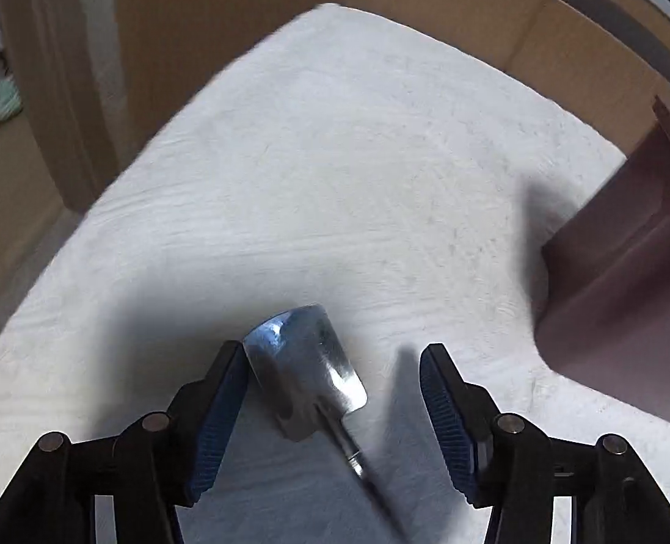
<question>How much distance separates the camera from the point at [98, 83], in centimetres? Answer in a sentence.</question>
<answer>From the viewpoint of this photo, the point at [98, 83] is 42.4 centimetres away.</answer>
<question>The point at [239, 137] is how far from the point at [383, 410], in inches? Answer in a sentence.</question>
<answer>The point at [239, 137] lies at a distance from the point at [383, 410] of about 5.4 inches.</answer>
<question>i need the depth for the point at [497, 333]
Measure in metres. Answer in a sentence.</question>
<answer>Measured from the camera, the point at [497, 333] is 0.151 metres away.</answer>
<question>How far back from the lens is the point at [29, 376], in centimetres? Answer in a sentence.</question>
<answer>Measured from the camera, the point at [29, 376] is 9.9 centimetres away.</answer>
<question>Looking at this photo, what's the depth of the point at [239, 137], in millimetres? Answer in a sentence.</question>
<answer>In camera coordinates, the point at [239, 137] has a depth of 169 millimetres.</answer>
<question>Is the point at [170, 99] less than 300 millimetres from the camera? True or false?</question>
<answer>false</answer>
